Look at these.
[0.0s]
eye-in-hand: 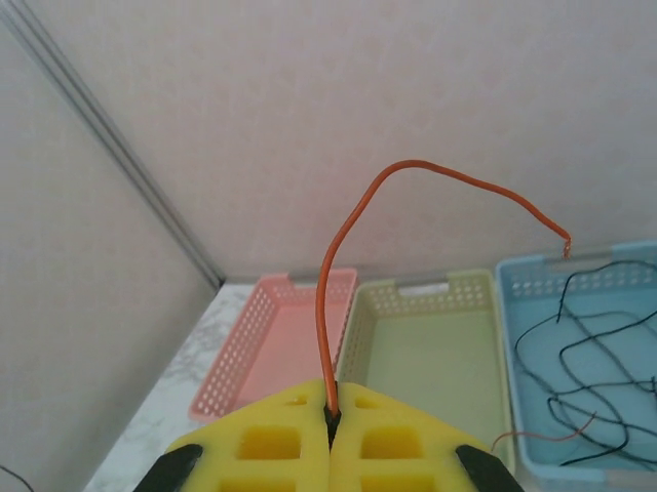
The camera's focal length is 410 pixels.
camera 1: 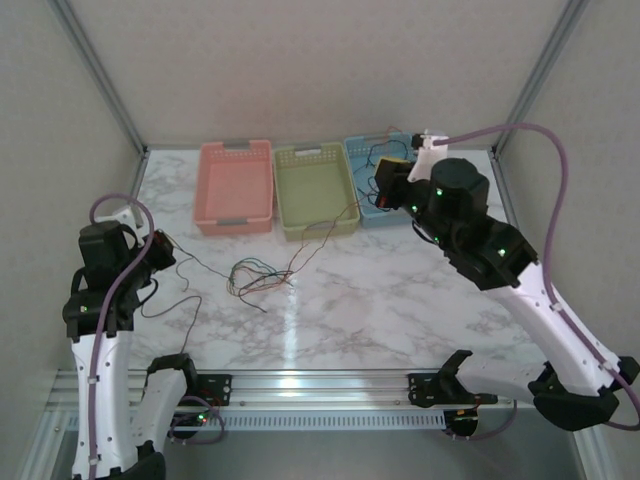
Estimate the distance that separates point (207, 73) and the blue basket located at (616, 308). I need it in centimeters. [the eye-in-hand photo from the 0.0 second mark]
~67.6 cm
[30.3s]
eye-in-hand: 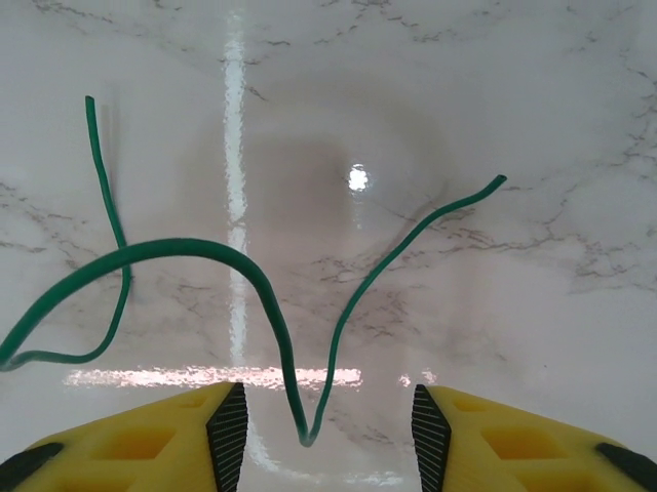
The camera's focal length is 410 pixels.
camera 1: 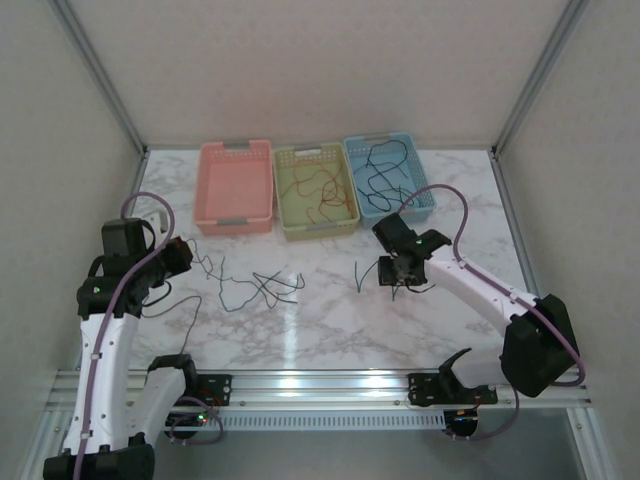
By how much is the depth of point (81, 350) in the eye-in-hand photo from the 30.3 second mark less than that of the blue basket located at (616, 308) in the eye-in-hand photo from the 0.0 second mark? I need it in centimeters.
36.8 cm
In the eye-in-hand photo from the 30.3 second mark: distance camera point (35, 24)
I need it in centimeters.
~15.7 cm
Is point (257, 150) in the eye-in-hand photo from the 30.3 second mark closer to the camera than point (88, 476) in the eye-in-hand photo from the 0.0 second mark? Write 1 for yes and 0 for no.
1
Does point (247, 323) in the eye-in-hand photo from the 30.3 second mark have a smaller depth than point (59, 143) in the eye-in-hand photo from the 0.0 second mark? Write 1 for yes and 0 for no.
1
